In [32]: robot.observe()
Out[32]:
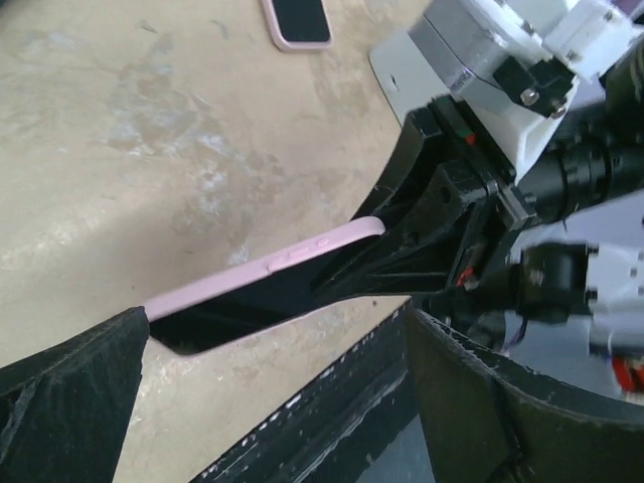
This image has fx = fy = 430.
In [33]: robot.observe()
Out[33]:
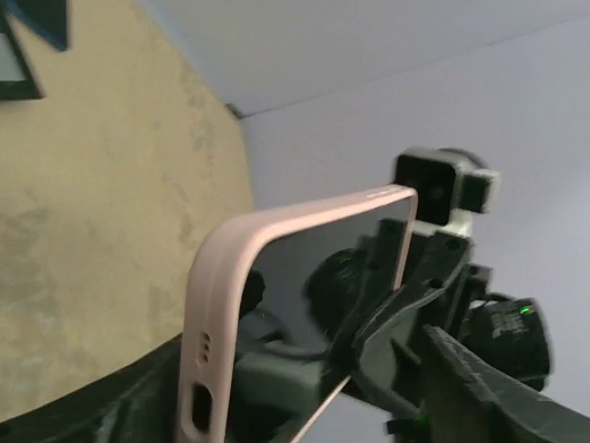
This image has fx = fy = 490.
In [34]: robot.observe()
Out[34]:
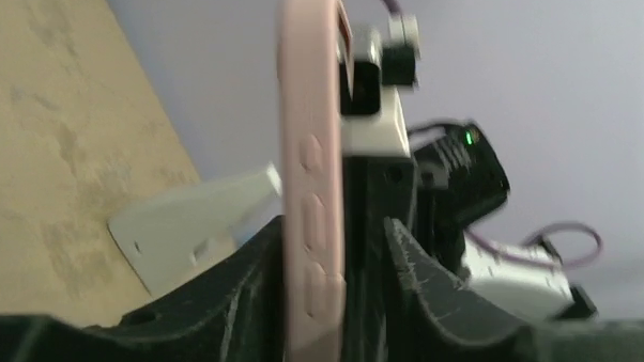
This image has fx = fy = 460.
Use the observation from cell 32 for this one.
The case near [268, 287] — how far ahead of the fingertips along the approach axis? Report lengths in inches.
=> 2
